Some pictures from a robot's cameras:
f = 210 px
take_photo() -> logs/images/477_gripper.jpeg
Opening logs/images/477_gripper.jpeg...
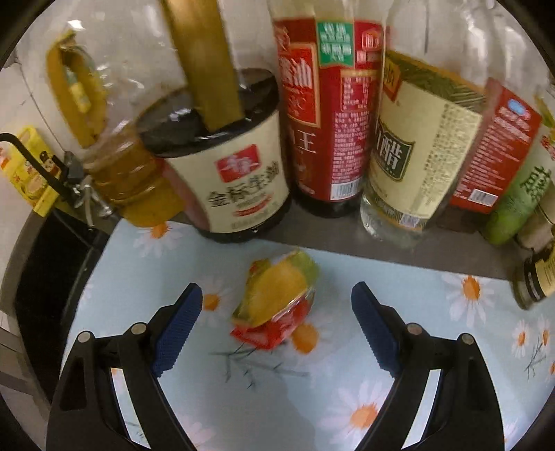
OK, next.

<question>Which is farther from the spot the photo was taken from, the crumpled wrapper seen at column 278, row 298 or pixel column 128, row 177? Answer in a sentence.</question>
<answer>I'd go with pixel column 128, row 177.</answer>
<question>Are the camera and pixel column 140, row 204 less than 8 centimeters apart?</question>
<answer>No</answer>
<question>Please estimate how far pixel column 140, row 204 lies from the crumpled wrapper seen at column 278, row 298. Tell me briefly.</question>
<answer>Close to 17 centimeters.</answer>
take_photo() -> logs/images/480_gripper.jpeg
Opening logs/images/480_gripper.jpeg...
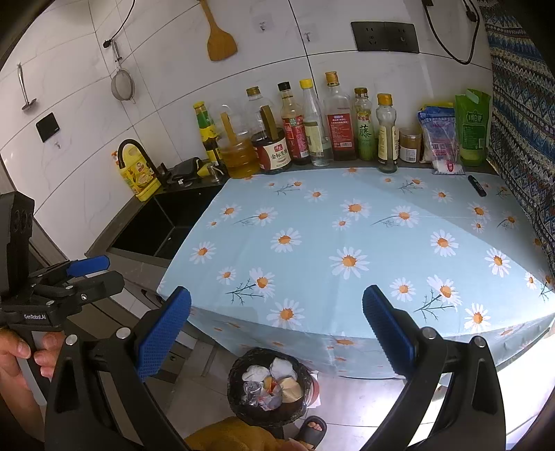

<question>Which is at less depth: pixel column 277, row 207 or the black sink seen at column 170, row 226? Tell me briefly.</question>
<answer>Pixel column 277, row 207.</answer>
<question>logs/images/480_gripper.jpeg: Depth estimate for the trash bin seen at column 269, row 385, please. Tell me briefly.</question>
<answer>Maybe 52 centimeters.</answer>
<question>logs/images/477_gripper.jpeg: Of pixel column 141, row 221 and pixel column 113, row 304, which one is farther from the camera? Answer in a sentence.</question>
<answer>I'd go with pixel column 141, row 221.</answer>
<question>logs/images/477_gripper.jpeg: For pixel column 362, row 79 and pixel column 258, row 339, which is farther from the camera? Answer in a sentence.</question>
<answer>That's pixel column 258, row 339.</answer>
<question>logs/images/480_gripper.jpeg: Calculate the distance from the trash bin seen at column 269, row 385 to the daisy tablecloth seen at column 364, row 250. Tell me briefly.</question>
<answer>Somewhere around 50 centimeters.</answer>
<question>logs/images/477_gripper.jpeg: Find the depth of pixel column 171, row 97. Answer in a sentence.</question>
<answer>Its depth is about 11 centimeters.</answer>
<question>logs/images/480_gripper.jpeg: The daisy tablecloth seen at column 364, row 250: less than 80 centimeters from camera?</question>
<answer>Yes</answer>
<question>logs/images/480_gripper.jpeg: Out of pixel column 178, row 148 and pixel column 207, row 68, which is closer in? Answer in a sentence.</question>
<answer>That would be pixel column 207, row 68.</answer>
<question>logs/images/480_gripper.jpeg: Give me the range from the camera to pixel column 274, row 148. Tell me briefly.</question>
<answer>Around 56 centimeters.</answer>
